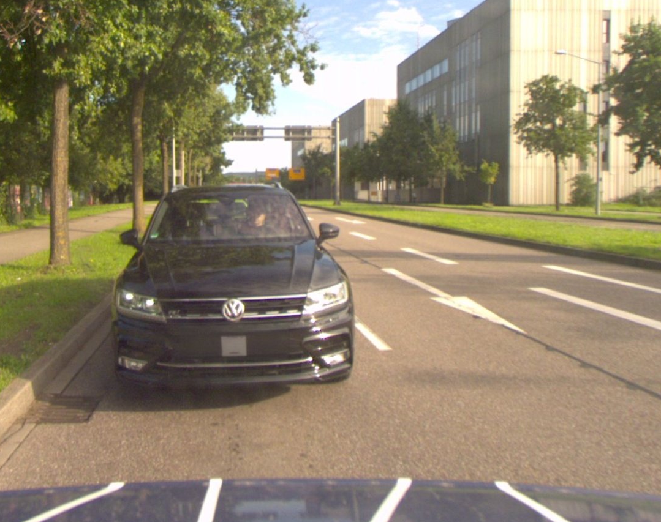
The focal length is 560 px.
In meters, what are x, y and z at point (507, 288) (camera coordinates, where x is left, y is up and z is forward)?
(-2.65, -0.38, 9.81)

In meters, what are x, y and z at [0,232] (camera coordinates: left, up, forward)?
(11.33, 0.88, 17.15)

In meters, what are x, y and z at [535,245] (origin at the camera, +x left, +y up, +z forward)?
(-4.82, 0.48, 15.25)

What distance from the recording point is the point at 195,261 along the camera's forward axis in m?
4.68

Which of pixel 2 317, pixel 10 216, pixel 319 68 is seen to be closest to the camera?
pixel 2 317

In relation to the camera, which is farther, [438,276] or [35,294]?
[438,276]

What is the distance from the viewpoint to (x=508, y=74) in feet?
204

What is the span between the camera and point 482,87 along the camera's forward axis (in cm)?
6816

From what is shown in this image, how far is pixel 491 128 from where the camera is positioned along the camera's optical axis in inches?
2622

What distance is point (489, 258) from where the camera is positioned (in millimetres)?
13818

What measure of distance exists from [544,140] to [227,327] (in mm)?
42531

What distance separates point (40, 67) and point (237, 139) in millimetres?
33893

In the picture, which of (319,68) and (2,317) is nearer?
(2,317)

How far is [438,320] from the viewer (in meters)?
7.50

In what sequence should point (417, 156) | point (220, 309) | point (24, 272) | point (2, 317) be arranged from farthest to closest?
point (417, 156) > point (24, 272) > point (2, 317) > point (220, 309)

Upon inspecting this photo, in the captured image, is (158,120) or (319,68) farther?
(158,120)

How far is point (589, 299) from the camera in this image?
9.13 m

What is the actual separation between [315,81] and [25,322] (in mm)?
12530

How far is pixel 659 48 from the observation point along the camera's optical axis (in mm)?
31675

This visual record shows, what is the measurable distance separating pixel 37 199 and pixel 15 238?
426 inches

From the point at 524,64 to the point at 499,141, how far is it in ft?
27.1

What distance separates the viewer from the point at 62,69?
8.74 meters

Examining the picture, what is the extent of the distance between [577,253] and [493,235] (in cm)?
398
